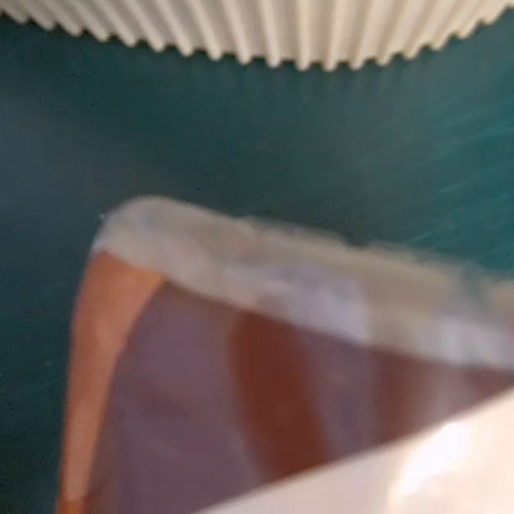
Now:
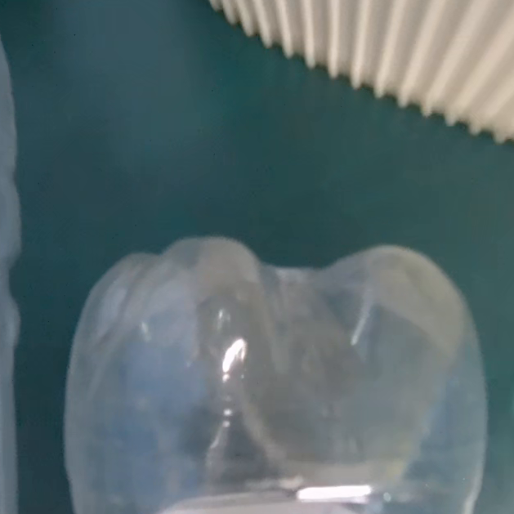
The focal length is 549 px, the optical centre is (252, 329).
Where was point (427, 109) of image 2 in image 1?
out of view
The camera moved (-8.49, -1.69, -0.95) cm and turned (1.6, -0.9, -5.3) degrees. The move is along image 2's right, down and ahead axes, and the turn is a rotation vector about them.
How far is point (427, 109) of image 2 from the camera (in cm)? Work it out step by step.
Same point in image 1: out of view, so can't triangulate
Depth ≈ 11.2 cm
